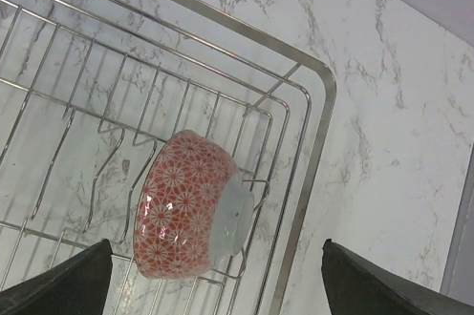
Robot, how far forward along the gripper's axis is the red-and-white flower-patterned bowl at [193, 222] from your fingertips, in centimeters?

6.2 centimeters.

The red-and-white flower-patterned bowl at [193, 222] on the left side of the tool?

Yes.

